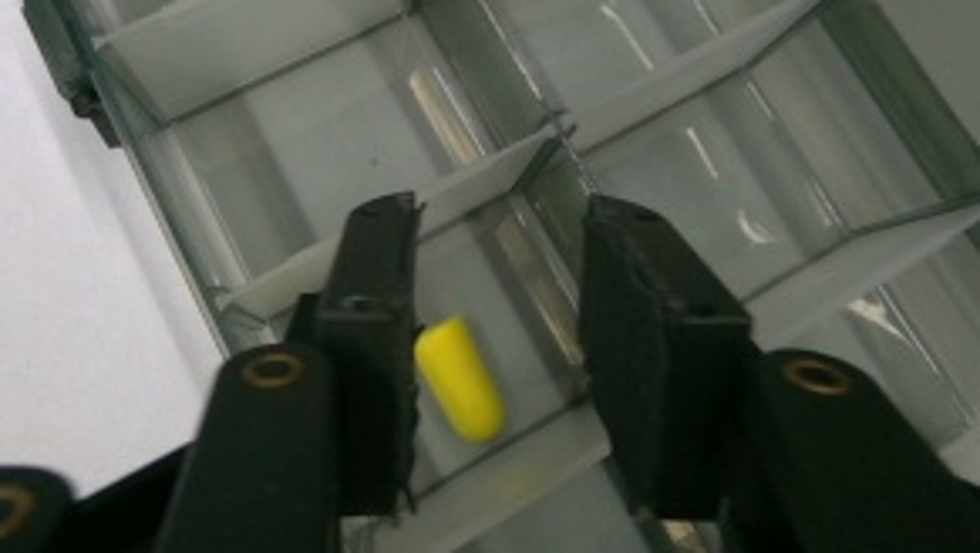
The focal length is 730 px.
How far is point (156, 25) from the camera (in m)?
0.124
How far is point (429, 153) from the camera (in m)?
0.164
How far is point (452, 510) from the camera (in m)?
0.127
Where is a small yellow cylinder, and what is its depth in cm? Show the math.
Position in the image: (446, 352)
Opposite edges: (432, 327), (486, 435)
Size in the image = √((486 − 432)² + (435 − 327)²) = 121 px
Real size ≈ 2.5 cm
Depth = focal length × real size ÷ size in the image = 730 × 2.5 ÷ 121 = 15.1 cm
